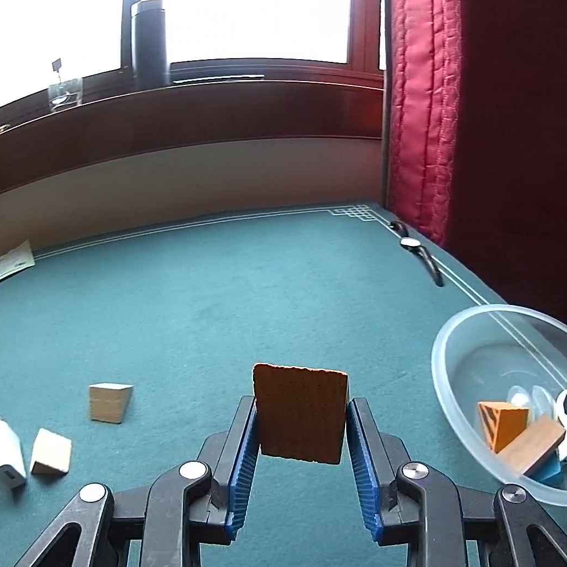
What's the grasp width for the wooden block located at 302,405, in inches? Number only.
1.1
